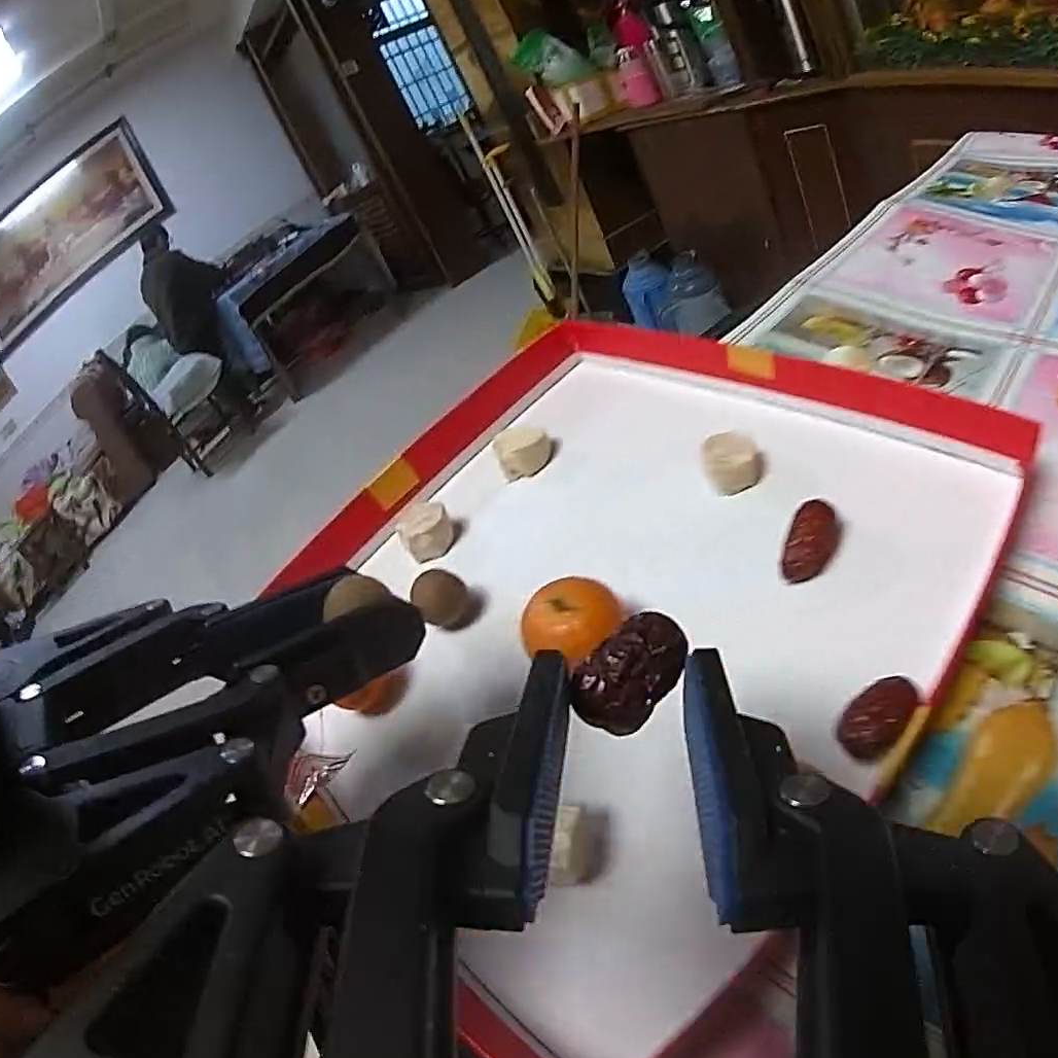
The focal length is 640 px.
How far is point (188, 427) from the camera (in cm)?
292.0
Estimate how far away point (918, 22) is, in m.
0.93
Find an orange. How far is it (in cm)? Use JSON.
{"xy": [570, 623], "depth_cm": 19.4}
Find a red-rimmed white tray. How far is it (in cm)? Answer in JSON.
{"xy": [990, 427], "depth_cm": 20.9}
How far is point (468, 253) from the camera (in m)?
3.54
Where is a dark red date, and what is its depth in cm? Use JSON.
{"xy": [630, 669], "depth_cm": 12.6}
